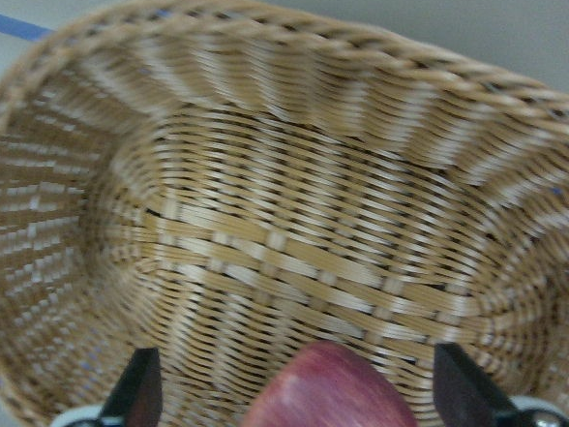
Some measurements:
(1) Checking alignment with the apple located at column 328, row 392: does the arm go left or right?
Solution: Right.
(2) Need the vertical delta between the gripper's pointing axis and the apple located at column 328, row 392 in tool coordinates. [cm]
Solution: Down: 3.7cm.
